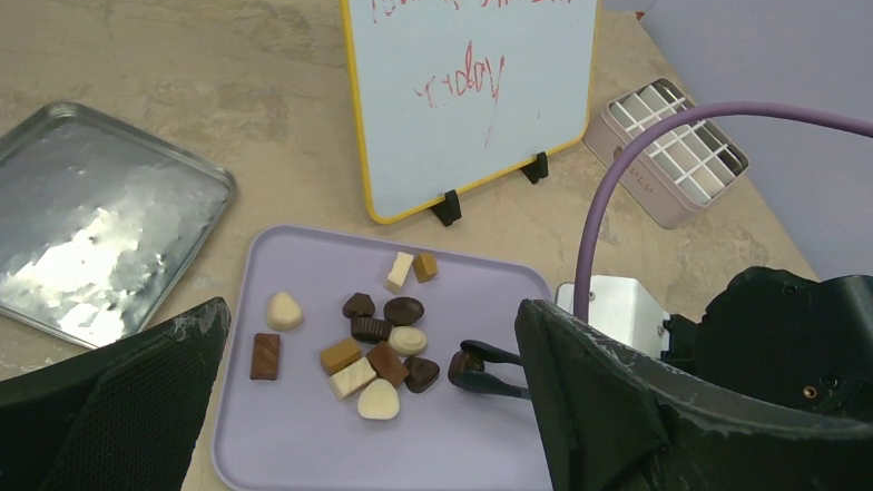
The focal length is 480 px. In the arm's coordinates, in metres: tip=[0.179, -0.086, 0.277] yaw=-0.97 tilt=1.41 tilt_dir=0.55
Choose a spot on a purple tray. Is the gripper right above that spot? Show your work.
Purple tray: pixel (297, 441)
Spot straight below the gripper: (290, 442)
Error right in the image: about 0.006 m
Error up in the image: about 0.001 m
Image right, in the arm's axes = (cos(yaw), sin(yaw)) = (cos(-0.97), sin(-0.97)) = (0.565, -0.825)
Image up, in the arm's axes = (-sin(yaw), cos(yaw)) = (0.825, 0.565)
Move = error right * image right + error up * image up = 0.006 * (0.565, -0.825) + 0.001 * (0.825, 0.565) = (0.004, -0.004) m
Goal = tip + move = (0.179, -0.086) + (0.004, -0.004) = (0.183, -0.090) m
Distance to move = sqrt(0.004^2 + (-0.004)^2) = 0.006 m
Lined up (within 0.02 m)? 0.006 < 0.02, so yes
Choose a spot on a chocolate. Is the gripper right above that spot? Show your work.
Chocolate: pixel (402, 307)
Spot straight below the gripper: (290, 442)
Error right in the image: about 0.081 m
Error up in the image: about 0.112 m
Image right, in the arm's axes = (cos(yaw), sin(yaw)) = (cos(-0.97), sin(-0.97)) = (0.565, -0.825)
Image up, in the arm's axes = (-sin(yaw), cos(yaw)) = (0.825, 0.565)
Move = error right * image right + error up * image up = 0.081 * (0.565, -0.825) + 0.112 * (0.825, 0.565) = (0.138, -0.004) m
Goal = tip + move = (0.179, -0.086) + (0.138, -0.004) = (0.317, -0.090) m
Distance to move = sqrt(0.138^2 + (-0.004)^2) = 0.138 m
Lined up (within 0.02 m)? 0.138 >= 0.02, so no
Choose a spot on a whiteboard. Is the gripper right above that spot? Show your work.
Whiteboard: pixel (471, 28)
Spot straight below the gripper: (290, 442)
Error right in the image: about 0.105 m
Error up in the image: about 0.339 m
Image right, in the arm's axes = (cos(yaw), sin(yaw)) = (cos(-0.97), sin(-0.97)) = (0.565, -0.825)
Image up, in the arm's axes = (-sin(yaw), cos(yaw)) = (0.825, 0.565)
Move = error right * image right + error up * image up = 0.105 * (0.565, -0.825) + 0.339 * (0.825, 0.565) = (0.339, 0.105) m
Goal = tip + move = (0.179, -0.086) + (0.339, 0.105) = (0.518, 0.019) m
Distance to move = sqrt(0.339^2 + 0.105^2) = 0.355 m
Lined up (within 0.02 m)? 0.355 >= 0.02, so no
